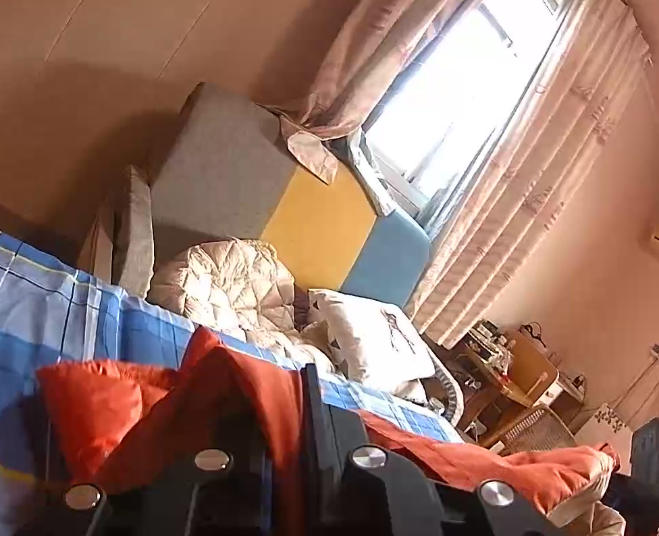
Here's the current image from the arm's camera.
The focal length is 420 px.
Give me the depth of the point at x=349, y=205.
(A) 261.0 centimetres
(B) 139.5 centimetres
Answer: (B)
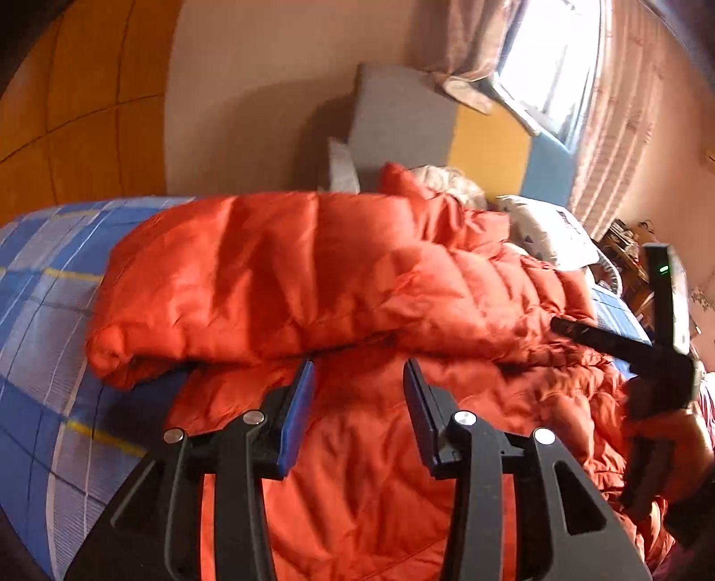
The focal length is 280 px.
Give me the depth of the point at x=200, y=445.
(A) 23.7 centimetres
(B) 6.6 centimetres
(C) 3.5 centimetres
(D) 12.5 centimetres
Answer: (B)
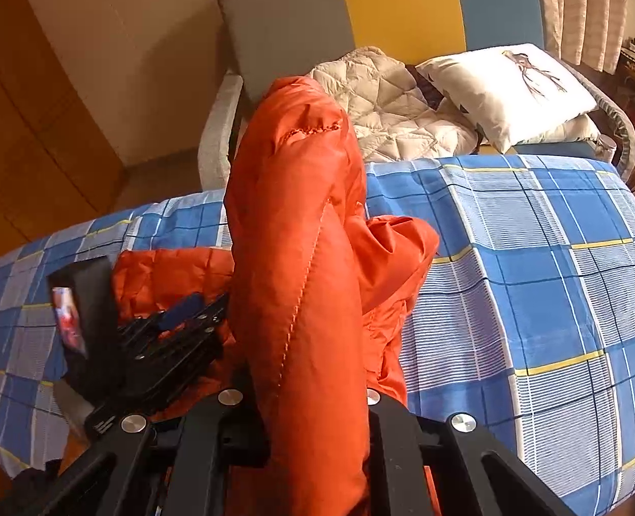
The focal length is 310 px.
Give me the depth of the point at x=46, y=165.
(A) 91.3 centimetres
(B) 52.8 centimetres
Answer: (A)
